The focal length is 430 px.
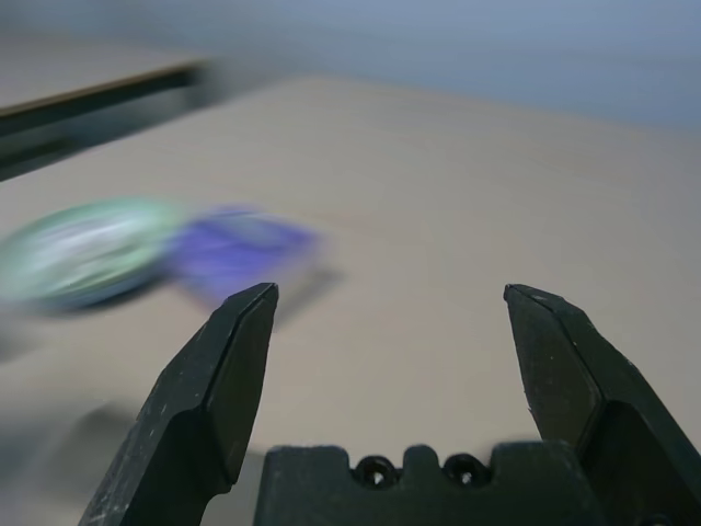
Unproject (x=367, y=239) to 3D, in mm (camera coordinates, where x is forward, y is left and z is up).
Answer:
(515, -26, 26)

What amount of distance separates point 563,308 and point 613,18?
127.5 cm

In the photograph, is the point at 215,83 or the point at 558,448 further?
the point at 215,83

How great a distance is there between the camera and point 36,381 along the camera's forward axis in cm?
34.5

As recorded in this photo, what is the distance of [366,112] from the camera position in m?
0.94

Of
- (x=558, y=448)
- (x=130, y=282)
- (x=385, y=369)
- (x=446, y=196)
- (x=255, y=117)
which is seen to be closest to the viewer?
(x=558, y=448)

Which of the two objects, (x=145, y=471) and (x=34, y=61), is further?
(x=34, y=61)

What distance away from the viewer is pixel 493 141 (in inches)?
30.59

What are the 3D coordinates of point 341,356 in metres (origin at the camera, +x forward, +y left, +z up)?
(0.366, 0.004, -0.081)

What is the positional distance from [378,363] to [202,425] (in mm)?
293

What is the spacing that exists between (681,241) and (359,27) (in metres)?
1.20

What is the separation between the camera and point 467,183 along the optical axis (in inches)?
25.12

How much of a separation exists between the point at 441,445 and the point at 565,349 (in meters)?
0.24

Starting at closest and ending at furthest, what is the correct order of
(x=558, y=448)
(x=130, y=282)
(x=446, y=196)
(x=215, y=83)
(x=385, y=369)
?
1. (x=558, y=448)
2. (x=385, y=369)
3. (x=130, y=282)
4. (x=446, y=196)
5. (x=215, y=83)

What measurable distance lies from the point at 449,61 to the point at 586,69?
14.83 inches

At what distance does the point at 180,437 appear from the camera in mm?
75

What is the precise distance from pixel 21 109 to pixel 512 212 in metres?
1.16

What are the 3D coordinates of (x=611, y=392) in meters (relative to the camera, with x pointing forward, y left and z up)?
(0.076, -0.047, -0.023)

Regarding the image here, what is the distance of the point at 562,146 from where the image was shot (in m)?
0.76

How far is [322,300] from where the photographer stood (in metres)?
0.43

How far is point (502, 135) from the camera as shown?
2.640ft

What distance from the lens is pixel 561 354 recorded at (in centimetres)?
9.1

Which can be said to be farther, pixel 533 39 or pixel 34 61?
pixel 34 61
